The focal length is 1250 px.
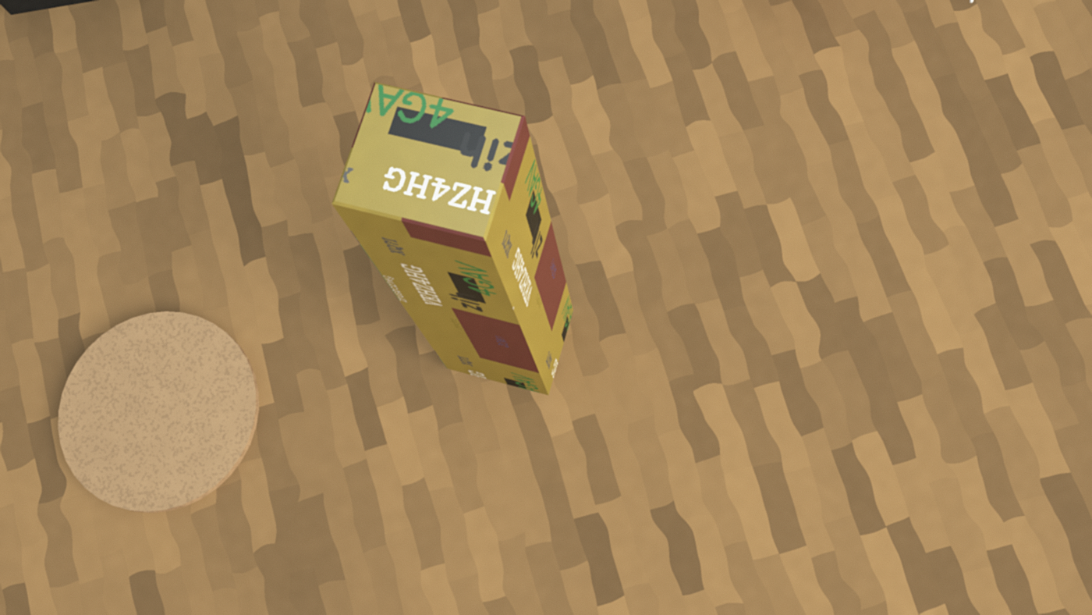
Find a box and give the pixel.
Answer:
(460, 232)

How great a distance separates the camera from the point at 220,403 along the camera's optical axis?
0.53 metres

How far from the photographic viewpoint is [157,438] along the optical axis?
532 mm

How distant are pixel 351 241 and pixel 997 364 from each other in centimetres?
27.9

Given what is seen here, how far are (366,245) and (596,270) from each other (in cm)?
17.7

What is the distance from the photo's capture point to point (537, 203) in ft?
1.31

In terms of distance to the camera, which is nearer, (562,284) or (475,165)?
(475,165)

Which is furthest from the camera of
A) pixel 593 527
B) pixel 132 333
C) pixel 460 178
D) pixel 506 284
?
pixel 132 333

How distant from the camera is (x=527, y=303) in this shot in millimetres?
426

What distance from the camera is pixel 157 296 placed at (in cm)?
55.5

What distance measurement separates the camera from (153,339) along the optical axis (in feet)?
1.79

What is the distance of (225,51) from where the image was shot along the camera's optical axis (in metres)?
0.59

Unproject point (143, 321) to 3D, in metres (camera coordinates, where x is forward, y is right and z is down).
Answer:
(0.547, -0.176, 0.006)

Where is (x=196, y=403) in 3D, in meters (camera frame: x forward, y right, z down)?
(0.534, -0.149, 0.041)

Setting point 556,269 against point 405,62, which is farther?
point 405,62

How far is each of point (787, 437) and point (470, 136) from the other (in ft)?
0.74

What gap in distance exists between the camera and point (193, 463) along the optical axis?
527 millimetres

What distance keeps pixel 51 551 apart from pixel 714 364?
28.9 centimetres
